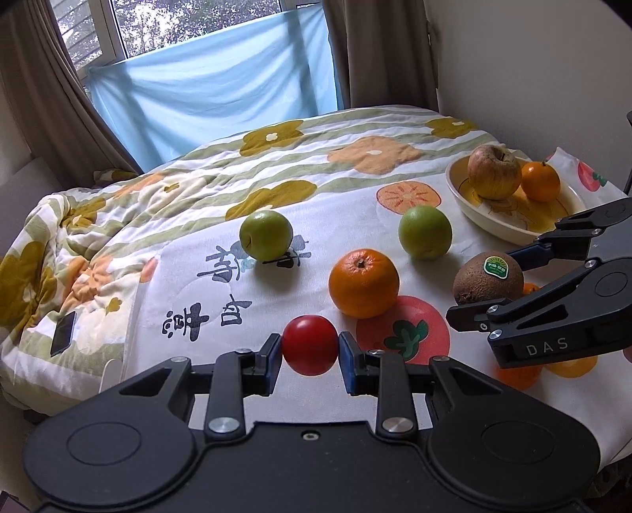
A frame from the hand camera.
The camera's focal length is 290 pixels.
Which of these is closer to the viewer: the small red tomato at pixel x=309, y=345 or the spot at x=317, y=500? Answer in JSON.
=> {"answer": "spot at x=317, y=500"}
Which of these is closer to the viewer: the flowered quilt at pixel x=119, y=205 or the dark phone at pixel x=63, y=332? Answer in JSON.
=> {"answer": "dark phone"}
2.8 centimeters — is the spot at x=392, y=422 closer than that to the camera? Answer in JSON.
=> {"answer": false}
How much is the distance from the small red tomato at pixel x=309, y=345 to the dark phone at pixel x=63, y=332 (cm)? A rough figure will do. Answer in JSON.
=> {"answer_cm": 78}
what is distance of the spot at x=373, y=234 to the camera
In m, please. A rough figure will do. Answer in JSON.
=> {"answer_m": 0.32}
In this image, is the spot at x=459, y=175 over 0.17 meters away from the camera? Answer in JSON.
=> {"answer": true}
